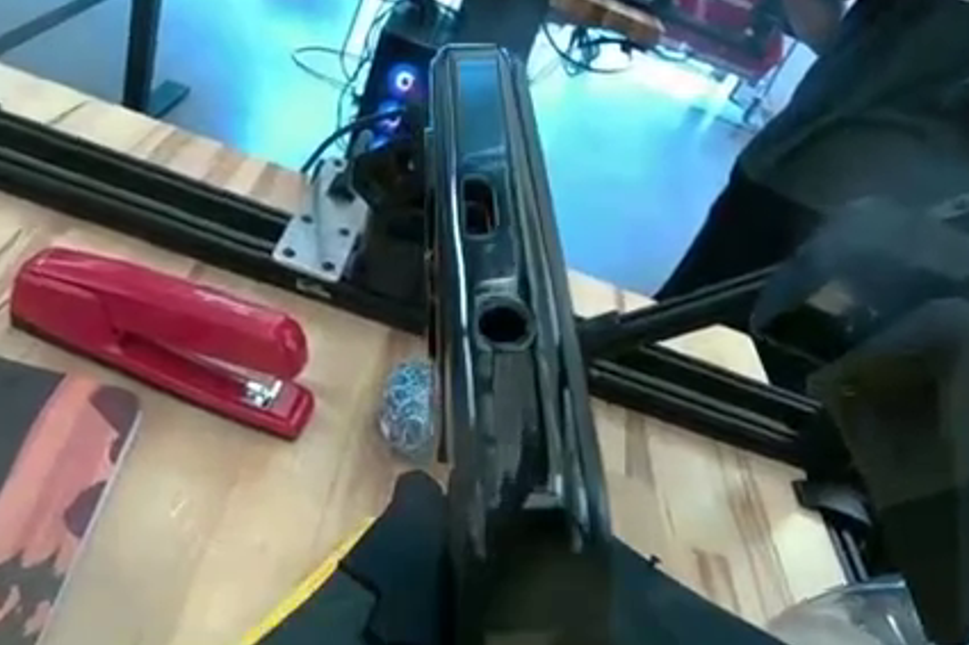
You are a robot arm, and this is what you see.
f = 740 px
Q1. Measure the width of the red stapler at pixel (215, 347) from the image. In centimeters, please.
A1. 6.7 centimeters.

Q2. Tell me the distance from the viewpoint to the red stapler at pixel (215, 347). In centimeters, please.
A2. 43.2 centimeters.

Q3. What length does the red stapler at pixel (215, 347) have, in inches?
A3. 7.0 inches.

